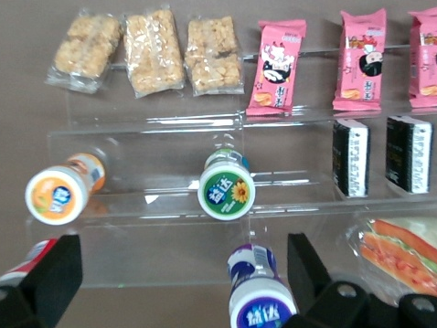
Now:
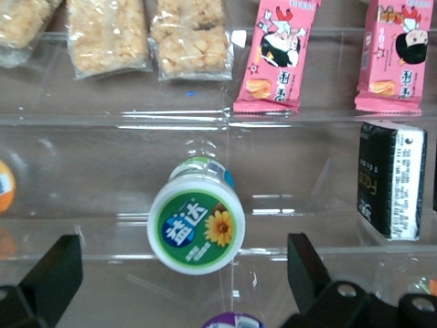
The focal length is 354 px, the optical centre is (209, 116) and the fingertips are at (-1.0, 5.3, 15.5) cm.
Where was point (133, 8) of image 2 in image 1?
[172, 45]
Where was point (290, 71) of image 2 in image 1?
[284, 86]
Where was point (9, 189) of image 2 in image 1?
[102, 175]
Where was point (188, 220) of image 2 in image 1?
[221, 188]
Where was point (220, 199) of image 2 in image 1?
[240, 175]
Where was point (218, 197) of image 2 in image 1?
[238, 174]
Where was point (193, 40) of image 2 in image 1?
[215, 67]
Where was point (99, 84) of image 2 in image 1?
[150, 99]
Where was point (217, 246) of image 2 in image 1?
[239, 203]
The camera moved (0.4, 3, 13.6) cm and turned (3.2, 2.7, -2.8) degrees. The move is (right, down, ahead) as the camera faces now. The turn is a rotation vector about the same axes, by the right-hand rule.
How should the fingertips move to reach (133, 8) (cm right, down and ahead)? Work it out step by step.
In image 1: (172, 45)
Lens distortion: small
Corrected for the turn = (172, 45) rotated by (-3.2, -2.7, 2.8) degrees = (159, 63)
Shift in y = 63 - 8 = 55 px
Pixels from centre = 63 - 116 = -53 px
Depth = (focal length × move down - pixels from centre × move ahead) / shift = (354 × 3 - (-53) × 13.6) / 55 = (1062 - (-720.8)) / 55 = 1782.8 / 55 = 32.4 cm
Right of the camera = (x - centre x) × depth / focal length = (133 - 209) × 32.4 / 354 = -7.0 cm
Down from the camera = (y - centre y) × depth / focal length = (8 - 116) × 32.4 / 354 = -9.9 cm
Offset = (right, down, depth) - fingertips = (-7.0, -9.9, 32.4) - (-1.0, 5.3, 15.5) = (-6.0, -15.2, 16.9) cm
Would the fingertips close on that exact spot? no
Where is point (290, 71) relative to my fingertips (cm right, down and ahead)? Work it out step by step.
In image 1: (284, 86)
Lens distortion: small
Corrected for the turn = (284, 86) rotated by (-3.2, -2.7, 2.8) degrees = (267, 109)
Shift in y = 109 - 71 = 38 px
Pixels from centre = 109 - 116 = -7 px
Depth = (focal length × move down - pixels from centre × move ahead) / shift = (354 × 3 - (-7) × 13.6) / 38 = (1062 - (-95.2)) / 38 = 1157.2 / 38 = 30.5 cm
Right of the camera = (x - centre x) × depth / focal length = (290 - 209) × 30.5 / 354 = 7.0 cm
Down from the camera = (y - centre y) × depth / focal length = (71 - 116) × 30.5 / 354 = -3.9 cm
Offset = (right, down, depth) - fingertips = (7.0, -3.9, 30.5) - (-1.0, 5.3, 15.5) = (8.0, -9.2, 15.0) cm
Would the fingertips close on that exact spot? no
